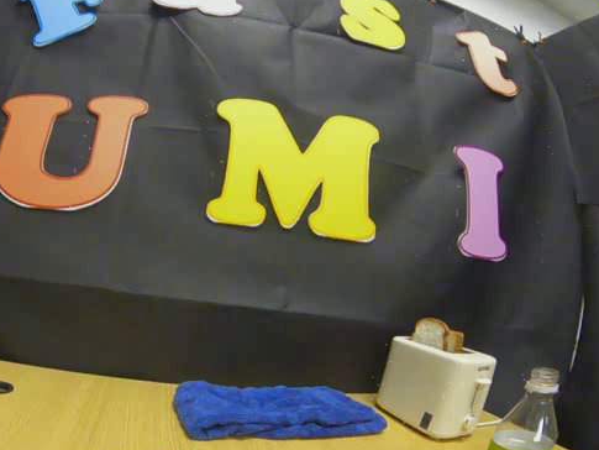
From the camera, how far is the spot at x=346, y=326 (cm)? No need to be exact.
76 centimetres

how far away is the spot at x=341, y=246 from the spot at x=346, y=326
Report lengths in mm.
177 millimetres

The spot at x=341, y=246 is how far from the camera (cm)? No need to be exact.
79 centimetres

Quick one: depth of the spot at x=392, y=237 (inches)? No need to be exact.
32 inches

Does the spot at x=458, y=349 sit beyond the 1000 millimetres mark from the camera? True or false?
false

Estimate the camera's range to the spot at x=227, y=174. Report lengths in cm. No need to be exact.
75 centimetres

